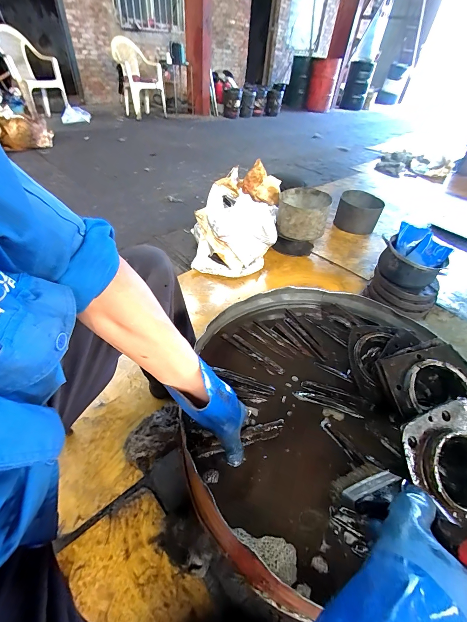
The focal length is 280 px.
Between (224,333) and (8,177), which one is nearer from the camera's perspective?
(8,177)

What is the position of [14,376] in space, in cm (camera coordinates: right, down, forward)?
(-19.0, 5.7, 24.1)

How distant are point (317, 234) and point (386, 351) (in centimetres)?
111.4

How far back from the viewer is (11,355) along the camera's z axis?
0.227m

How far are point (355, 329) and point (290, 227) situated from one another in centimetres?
105.0

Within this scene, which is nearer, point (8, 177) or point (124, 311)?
point (8, 177)

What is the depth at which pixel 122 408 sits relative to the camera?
0.892 metres

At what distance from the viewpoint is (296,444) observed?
1.574ft

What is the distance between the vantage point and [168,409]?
0.845 metres

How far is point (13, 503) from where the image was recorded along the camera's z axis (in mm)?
303

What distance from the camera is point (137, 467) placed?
2.558ft

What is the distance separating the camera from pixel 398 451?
474 millimetres

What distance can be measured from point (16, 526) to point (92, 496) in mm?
531

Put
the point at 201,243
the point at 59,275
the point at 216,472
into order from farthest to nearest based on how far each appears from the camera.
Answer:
the point at 201,243
the point at 216,472
the point at 59,275

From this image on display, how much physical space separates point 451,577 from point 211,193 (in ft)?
5.249

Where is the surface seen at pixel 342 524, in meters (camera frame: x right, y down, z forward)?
(0.154, 0.301, 0.391)

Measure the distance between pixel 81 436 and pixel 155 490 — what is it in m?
0.283

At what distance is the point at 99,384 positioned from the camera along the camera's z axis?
1.693ft

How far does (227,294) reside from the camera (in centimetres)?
139.3

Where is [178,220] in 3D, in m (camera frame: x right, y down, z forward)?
(-0.370, -0.606, 1.859)

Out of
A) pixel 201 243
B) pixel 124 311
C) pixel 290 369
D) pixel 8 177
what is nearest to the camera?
pixel 8 177

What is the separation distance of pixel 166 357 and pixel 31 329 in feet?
0.546

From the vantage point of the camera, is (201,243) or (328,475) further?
(201,243)
